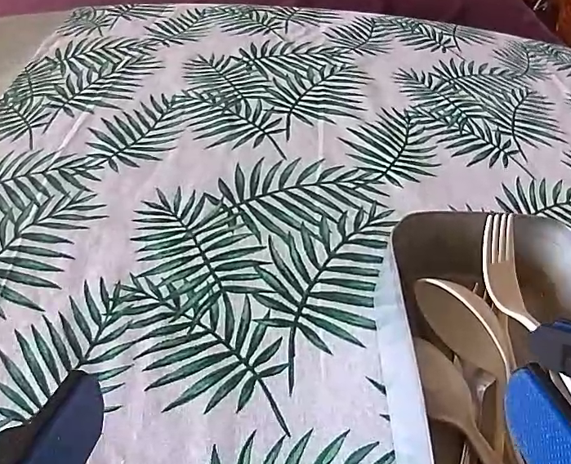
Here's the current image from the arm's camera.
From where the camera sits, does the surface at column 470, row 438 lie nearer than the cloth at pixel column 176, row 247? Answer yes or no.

Yes.

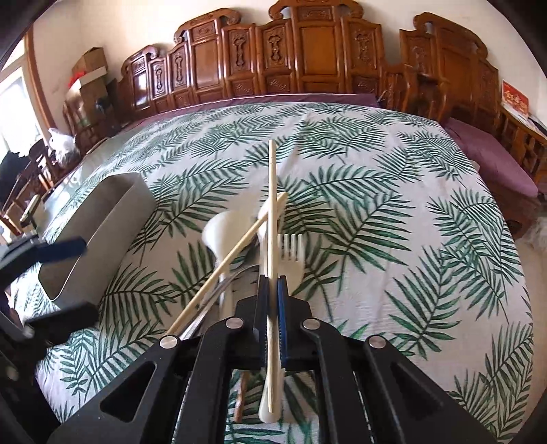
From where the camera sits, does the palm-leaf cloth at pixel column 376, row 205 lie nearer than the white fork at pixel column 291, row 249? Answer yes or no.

No.

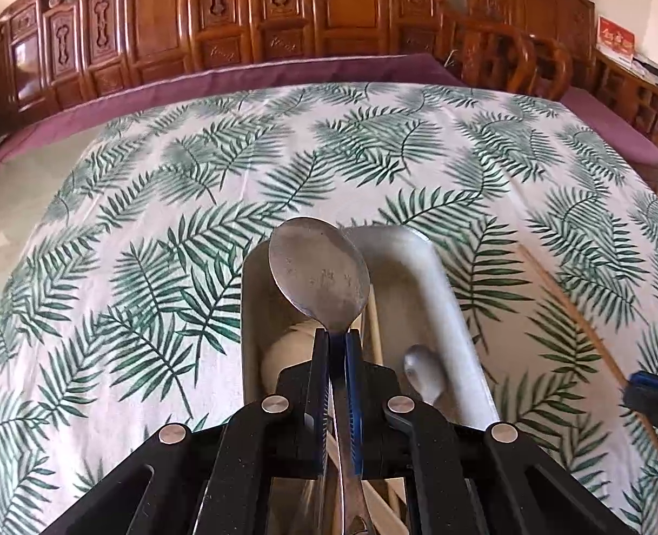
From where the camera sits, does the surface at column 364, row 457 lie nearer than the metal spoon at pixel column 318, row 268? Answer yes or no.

Yes.

